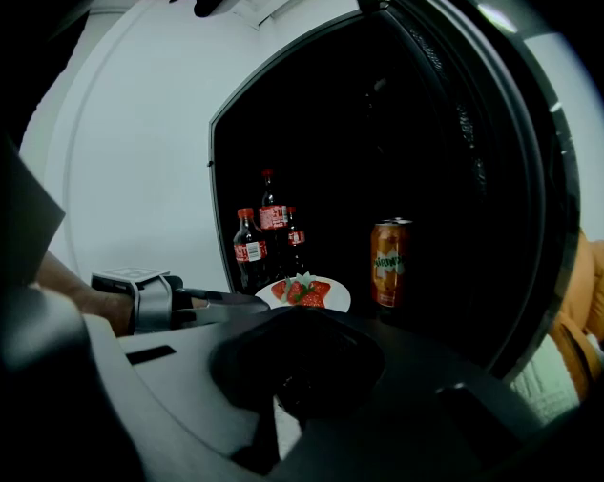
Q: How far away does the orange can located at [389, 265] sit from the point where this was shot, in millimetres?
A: Around 154 mm.
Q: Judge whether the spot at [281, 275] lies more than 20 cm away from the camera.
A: Yes.
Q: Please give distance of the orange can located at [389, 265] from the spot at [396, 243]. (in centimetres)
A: Around 2.8 cm.
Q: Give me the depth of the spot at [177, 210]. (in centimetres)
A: Around 43.7 cm.
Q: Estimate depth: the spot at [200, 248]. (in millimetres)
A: Around 509 mm.
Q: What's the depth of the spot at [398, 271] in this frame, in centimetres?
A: Around 14.9 cm.
